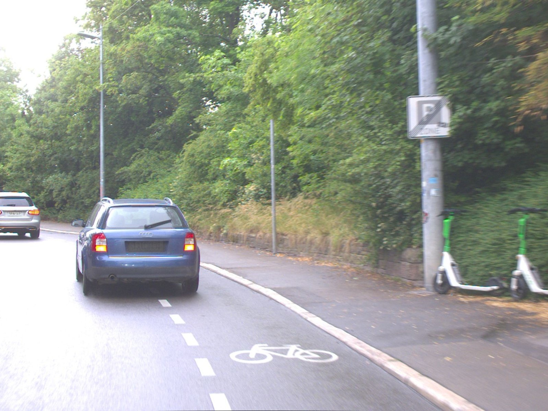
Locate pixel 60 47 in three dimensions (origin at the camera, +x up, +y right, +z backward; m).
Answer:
(7.70, -10.46, -57.30)

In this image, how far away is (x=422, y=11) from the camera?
1939cm

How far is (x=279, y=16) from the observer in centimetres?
4050

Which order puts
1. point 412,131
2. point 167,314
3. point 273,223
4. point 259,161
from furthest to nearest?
point 259,161, point 273,223, point 412,131, point 167,314

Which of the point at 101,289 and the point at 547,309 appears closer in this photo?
the point at 547,309

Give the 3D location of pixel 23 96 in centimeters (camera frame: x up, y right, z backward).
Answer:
(603, -1396, -6507)

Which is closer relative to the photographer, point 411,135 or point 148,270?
point 148,270

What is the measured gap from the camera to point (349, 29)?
1808 centimetres

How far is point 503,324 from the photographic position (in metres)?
12.4

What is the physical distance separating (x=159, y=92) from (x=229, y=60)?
29.2ft

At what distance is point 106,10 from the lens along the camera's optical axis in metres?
52.1

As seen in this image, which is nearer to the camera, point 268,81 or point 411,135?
point 411,135

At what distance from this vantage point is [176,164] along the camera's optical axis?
4254 cm

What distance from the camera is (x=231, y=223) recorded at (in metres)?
32.2

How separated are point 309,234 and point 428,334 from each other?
41.8 feet

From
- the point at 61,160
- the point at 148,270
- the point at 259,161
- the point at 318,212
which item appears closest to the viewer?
the point at 148,270

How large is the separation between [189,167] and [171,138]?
29.7ft

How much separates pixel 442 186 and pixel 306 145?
14.3 meters

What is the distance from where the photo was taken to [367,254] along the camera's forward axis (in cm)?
2073

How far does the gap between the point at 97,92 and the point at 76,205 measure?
10.3m

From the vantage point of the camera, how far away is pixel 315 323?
13.8 metres

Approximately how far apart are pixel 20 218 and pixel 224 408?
2811cm

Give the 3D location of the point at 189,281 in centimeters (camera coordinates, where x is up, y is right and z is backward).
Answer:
(-106, -119, -1652)
